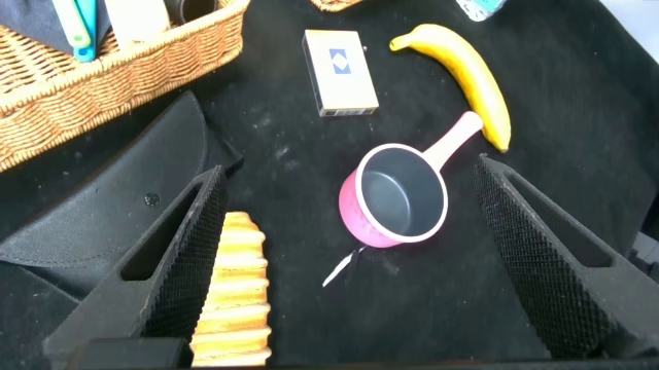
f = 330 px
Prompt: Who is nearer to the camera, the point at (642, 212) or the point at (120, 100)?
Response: the point at (120, 100)

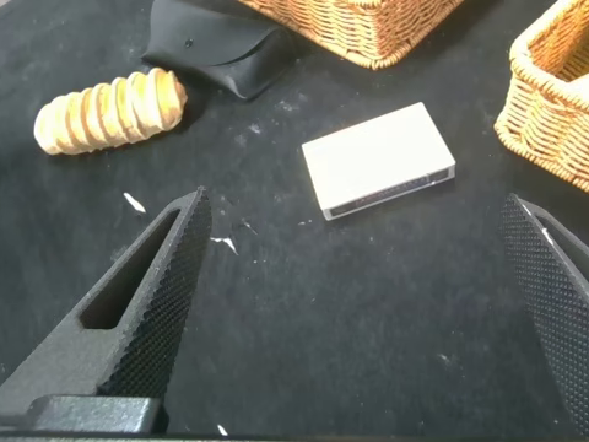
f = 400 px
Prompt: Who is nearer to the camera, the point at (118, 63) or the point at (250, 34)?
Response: the point at (250, 34)

